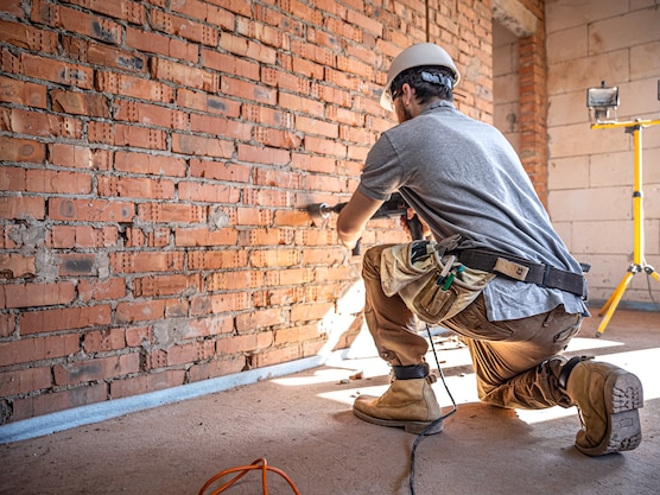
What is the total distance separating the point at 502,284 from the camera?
4.74ft

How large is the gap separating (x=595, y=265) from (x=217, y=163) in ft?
13.6

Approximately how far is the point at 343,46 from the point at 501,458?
222 centimetres

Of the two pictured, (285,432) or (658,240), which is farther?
(658,240)

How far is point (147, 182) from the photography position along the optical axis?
1.91 metres

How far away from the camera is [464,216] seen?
4.89 feet

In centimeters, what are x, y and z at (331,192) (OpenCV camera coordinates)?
(1, -30, 264)

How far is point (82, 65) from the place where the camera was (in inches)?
68.1

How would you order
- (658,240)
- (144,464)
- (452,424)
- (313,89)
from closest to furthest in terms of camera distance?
(144,464) → (452,424) → (313,89) → (658,240)

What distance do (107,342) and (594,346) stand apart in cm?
272

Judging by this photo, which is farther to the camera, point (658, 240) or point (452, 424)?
point (658, 240)

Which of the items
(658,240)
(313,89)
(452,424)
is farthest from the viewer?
(658,240)

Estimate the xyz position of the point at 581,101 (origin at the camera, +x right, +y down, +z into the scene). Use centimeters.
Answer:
(253, -147, 490)

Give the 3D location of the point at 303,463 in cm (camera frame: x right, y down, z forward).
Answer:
(-8, 63, 141)

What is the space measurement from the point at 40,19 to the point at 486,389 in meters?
2.08

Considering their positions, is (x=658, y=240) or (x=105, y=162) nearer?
(x=105, y=162)

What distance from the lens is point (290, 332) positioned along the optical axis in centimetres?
242

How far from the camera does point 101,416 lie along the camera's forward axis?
69.8 inches

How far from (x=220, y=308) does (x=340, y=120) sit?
1.26m

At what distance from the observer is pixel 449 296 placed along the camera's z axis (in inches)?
57.4

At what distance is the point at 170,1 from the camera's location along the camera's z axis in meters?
1.97

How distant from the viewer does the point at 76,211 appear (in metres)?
1.72

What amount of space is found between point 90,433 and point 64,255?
0.62 meters
